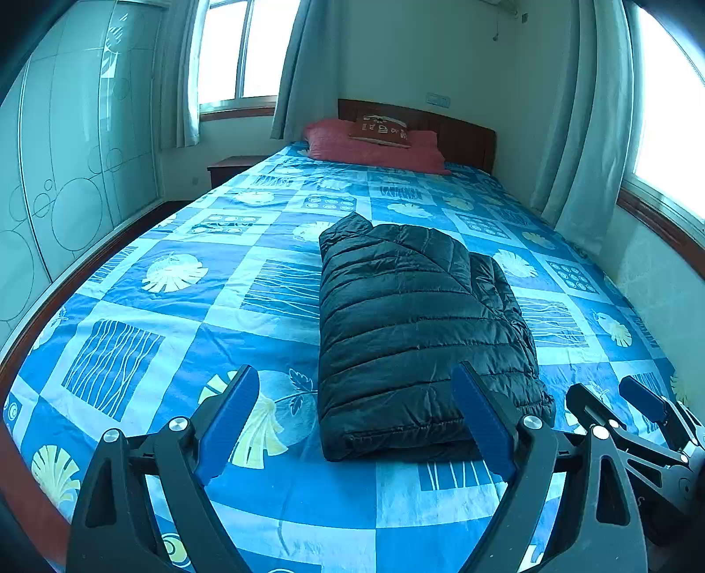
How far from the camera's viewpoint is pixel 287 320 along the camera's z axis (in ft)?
1.193

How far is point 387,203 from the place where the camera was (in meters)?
0.813

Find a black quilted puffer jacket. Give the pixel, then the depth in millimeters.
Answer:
(414, 326), 260 millimeters

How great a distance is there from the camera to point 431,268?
33.8cm

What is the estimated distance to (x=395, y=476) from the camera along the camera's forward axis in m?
0.212

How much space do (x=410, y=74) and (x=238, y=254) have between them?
1.754m

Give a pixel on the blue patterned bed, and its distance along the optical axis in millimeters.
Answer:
(185,326), 318 millimeters

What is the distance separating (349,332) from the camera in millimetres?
276

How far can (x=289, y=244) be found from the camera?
0.529 metres

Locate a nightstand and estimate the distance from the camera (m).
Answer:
(234,168), 1.483 m

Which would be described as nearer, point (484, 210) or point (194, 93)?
point (484, 210)

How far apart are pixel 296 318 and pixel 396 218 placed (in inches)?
18.48

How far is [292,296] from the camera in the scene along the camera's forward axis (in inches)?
15.92

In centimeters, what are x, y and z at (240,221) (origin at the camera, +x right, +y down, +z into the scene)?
(-27.6, -17.5, 59.6)

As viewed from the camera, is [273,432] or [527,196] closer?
[273,432]

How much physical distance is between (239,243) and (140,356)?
1.016 feet

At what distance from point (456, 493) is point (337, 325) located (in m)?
0.220

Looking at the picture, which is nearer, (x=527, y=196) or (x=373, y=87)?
(x=527, y=196)

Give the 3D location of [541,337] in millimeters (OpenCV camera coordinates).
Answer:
(338, 79, 397)

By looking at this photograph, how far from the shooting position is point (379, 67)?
132.3cm
